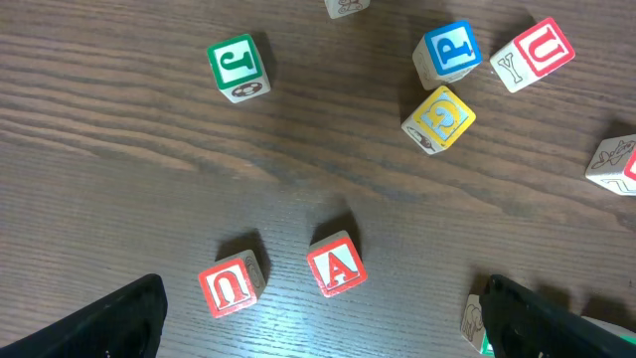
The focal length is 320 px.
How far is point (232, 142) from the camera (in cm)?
23.4
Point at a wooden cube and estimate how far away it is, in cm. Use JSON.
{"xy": [233, 281], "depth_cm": 20.0}
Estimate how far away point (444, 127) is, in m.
0.201
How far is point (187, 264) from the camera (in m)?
0.231
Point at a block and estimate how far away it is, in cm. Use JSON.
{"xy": [540, 50], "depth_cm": 20.1}
